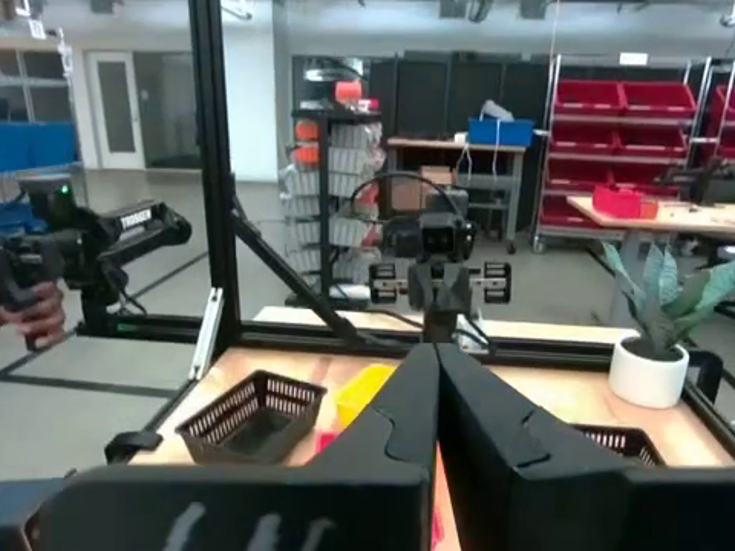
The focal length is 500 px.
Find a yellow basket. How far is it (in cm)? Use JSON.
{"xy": [363, 384], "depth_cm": 64.3}
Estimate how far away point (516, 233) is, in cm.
456.5
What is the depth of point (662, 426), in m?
0.656
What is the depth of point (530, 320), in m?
3.028
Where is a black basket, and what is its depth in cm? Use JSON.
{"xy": [248, 429], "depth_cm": 62.8}
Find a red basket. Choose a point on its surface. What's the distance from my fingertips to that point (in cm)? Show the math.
Where the fingertips would meet: pixel (431, 364), depth ≈ 10.9 cm
Red basket: pixel (660, 100), depth ≈ 397.1 cm
Forward = object depth - fingertip depth = 397.1 - 10.9 = 386.2 cm
Right of the fingertips ≈ 222.7 cm
Down from the fingertips ≈ -146.5 cm
Straight-line distance = √(forward² + right² + down²) = √(386.2² + 222.7² + (-146.5)²) = 469.3 cm
